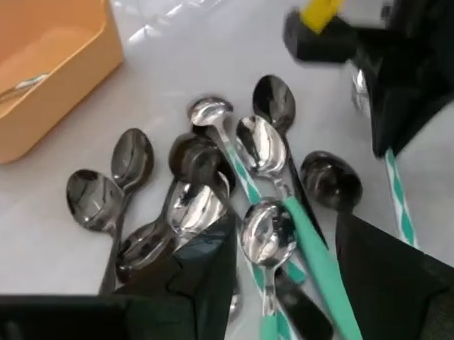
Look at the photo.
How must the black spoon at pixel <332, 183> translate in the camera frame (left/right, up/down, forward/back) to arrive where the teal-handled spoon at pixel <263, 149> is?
2.1 in to the left / 1.1 in up / 0.7 in forward
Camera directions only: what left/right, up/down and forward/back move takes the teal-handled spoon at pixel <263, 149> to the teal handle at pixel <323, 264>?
1.5 in to the right / 3.2 in down / 2.0 in back
